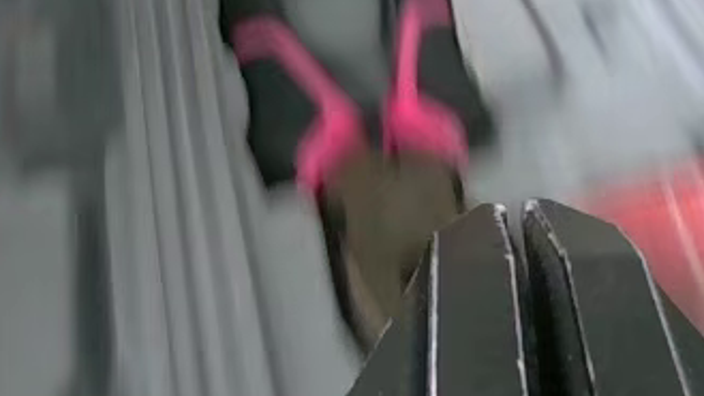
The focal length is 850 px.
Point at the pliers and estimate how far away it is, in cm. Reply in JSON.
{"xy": [384, 195], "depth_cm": 16.2}
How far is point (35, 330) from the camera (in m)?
0.152
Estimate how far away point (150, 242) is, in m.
0.161
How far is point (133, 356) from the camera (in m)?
0.148
